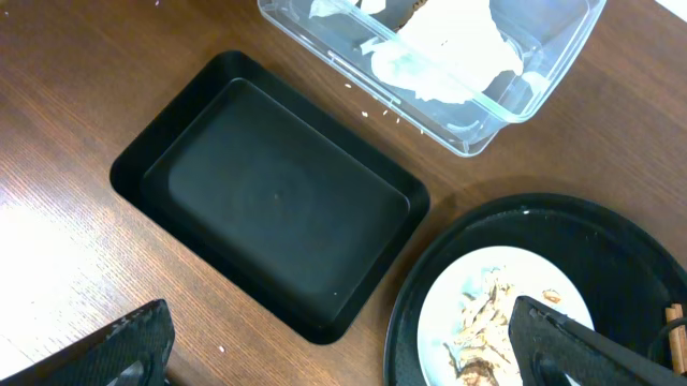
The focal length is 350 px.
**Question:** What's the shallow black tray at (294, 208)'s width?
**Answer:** I'd put it at 19.8 cm.

